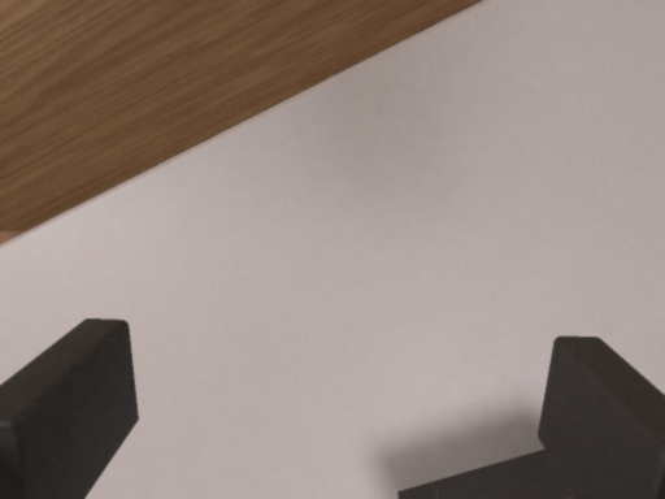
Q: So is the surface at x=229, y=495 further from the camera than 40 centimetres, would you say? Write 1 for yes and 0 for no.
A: 0
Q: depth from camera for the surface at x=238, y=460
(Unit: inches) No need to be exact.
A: It's 7 inches away.
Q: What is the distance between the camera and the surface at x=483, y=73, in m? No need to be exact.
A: It's about 0.16 metres away.
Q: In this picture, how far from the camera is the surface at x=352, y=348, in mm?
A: I'd estimate 173 millimetres.
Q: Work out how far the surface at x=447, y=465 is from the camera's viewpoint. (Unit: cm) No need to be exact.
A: 17 centimetres, roughly.
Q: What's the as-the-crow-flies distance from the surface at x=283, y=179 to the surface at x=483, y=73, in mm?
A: Close to 80 millimetres.
